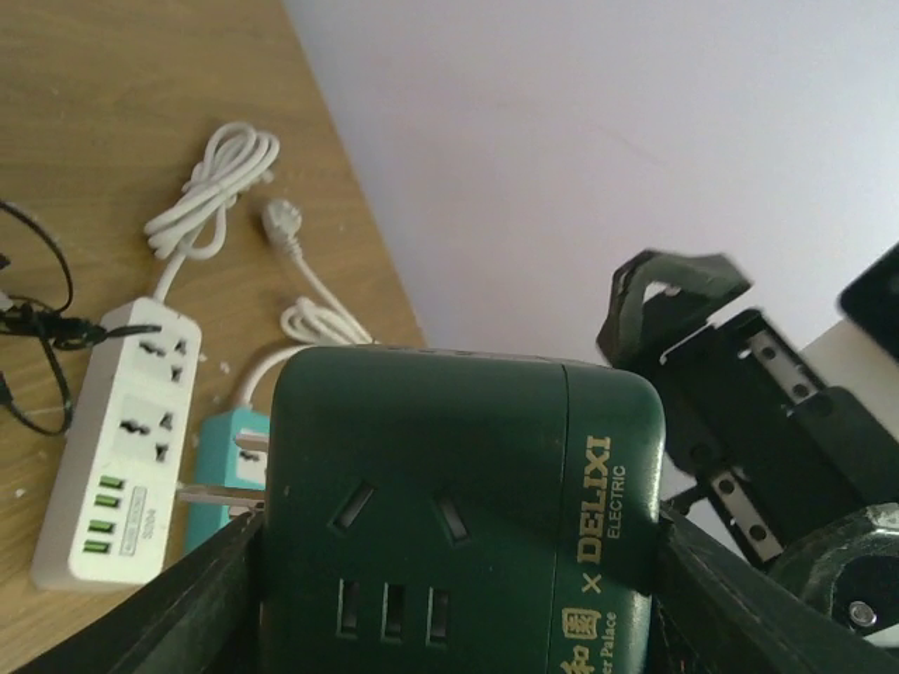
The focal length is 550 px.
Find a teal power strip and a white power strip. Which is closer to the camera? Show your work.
Teal power strip: at (226, 464), depth ≈ 34.6 cm
White power strip: at (104, 534), depth ≈ 26.8 cm
Depths: 26.8 < 34.6
Answer: white power strip
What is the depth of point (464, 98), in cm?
68.0
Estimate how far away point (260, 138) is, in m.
0.465
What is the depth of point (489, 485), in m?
0.076
